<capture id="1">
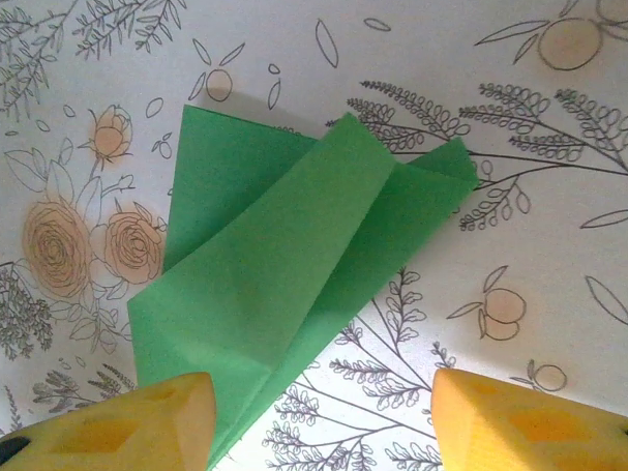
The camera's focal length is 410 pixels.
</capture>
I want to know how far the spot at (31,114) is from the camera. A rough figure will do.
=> 15 centimetres
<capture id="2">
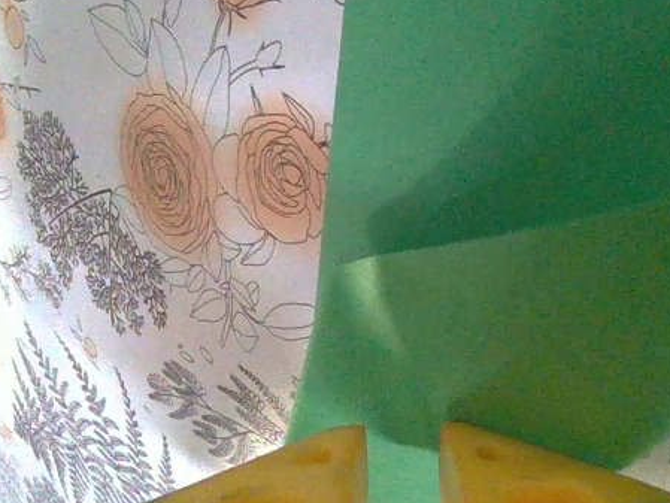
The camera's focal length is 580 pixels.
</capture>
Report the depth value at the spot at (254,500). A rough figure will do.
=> 7 centimetres
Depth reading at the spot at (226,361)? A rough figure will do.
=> 15 centimetres
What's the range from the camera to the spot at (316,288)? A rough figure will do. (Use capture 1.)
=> 11 centimetres
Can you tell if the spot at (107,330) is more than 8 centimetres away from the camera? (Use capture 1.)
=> yes
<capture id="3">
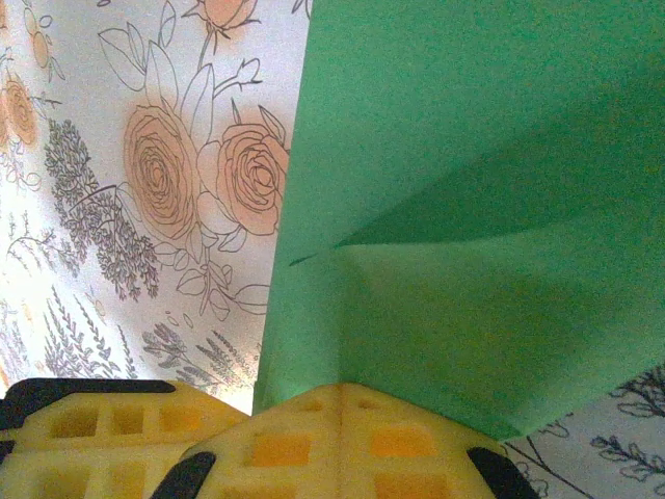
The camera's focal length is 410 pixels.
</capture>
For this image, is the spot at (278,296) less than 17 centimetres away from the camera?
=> yes
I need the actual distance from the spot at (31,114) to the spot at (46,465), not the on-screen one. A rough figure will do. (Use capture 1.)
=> 14 centimetres
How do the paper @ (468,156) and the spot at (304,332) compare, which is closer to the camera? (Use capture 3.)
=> the paper @ (468,156)
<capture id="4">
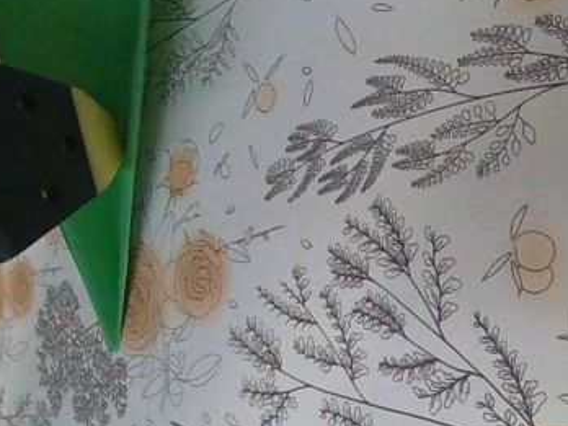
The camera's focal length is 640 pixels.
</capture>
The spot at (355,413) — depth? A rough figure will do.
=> 17 centimetres
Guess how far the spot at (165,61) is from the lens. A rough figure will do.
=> 24 centimetres
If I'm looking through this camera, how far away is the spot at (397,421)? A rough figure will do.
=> 16 centimetres
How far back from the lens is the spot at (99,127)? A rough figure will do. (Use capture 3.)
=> 13 centimetres
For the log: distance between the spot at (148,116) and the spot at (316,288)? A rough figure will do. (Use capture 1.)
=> 8 centimetres
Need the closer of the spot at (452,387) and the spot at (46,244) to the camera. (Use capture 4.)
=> the spot at (452,387)
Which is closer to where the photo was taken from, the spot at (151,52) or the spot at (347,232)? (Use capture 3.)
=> the spot at (347,232)
